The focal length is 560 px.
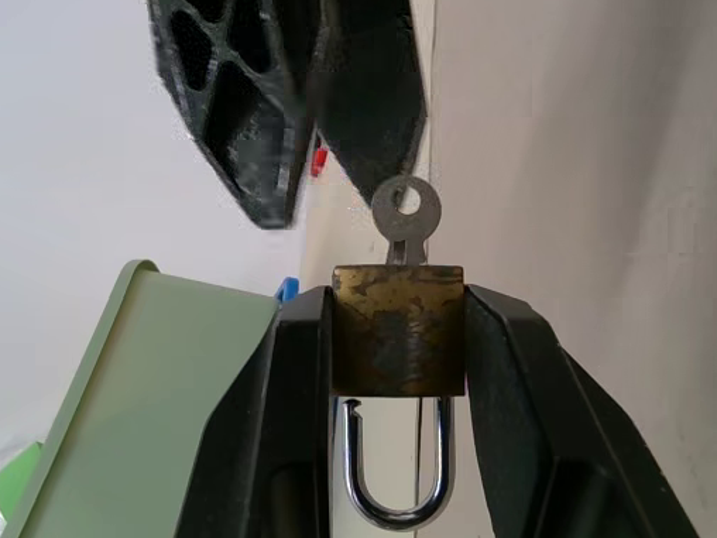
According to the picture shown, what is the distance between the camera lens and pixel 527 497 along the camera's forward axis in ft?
0.210

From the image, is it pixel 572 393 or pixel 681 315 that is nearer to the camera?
pixel 572 393

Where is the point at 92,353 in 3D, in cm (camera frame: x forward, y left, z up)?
(45.6, 22.1, -7.0)

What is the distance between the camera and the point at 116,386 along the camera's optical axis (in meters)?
0.452

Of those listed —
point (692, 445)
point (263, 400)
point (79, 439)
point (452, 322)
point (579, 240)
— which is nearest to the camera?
point (263, 400)

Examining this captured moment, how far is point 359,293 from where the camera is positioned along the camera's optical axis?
0.093 meters

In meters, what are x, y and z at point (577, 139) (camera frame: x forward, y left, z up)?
(0.225, -0.088, 0.052)

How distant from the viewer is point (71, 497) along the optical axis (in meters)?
0.411

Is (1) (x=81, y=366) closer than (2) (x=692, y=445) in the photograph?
No

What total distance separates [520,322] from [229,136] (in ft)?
0.163

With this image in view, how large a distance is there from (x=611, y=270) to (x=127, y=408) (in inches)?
15.44

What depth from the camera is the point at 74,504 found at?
0.410m

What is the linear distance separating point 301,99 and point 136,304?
458 mm

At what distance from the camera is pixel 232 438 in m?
0.063

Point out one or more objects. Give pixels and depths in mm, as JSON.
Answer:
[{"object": "padlock", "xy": [397, 328], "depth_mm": 93}]

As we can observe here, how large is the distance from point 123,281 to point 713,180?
0.460 metres

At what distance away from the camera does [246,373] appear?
7.3cm

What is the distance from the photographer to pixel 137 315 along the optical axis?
0.486m
